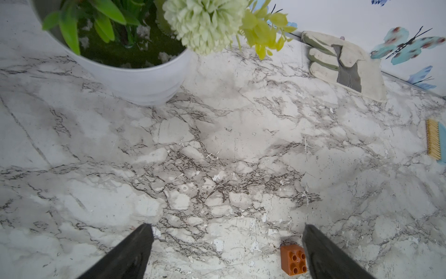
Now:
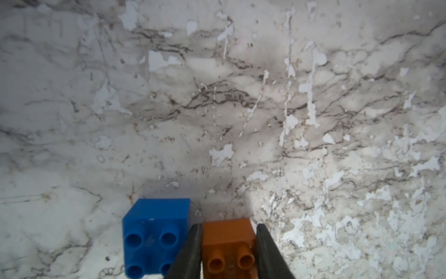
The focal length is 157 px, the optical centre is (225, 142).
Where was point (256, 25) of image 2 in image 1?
[300, 216]
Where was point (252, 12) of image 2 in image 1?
[298, 212]
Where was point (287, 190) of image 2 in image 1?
out of view
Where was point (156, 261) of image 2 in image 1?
moved
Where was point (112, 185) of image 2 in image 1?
out of view
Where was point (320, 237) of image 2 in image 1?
out of view
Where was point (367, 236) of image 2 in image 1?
out of view
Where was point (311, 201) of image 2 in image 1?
out of view
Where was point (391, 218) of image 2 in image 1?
out of view
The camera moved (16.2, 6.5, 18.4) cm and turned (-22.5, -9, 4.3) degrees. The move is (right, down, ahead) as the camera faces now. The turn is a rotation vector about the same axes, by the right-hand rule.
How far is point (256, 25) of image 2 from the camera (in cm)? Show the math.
Same point in image 1: (300, 216)
Lens distortion: small, but non-square pixels can throw off triangulation
Depth by eye: about 9.2 cm
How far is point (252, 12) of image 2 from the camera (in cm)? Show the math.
Same point in image 1: (298, 212)
Lens distortion: small, but non-square pixels can throw off triangulation
Depth by eye: about 9.0 cm
